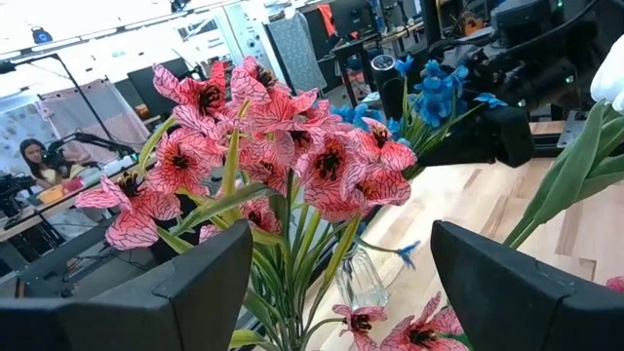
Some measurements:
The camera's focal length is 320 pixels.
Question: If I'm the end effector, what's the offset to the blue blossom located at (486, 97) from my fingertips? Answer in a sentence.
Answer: For the jaws to reach the blue blossom located at (486, 97), they need to travel 16.8 cm right, 2.4 cm up and 24.2 cm forward.

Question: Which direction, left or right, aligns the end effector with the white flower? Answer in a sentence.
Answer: With the gripper as reference, the white flower sits to the right.

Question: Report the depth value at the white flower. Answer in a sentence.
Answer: The depth of the white flower is 19.6 cm.

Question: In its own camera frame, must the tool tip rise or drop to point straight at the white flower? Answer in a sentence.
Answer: For pointing at the white flower, the required shift in the wrist image is up.

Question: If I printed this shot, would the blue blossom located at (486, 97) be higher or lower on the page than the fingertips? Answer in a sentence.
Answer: In the shot, the blue blossom located at (486, 97) appears higher than the fingertips.

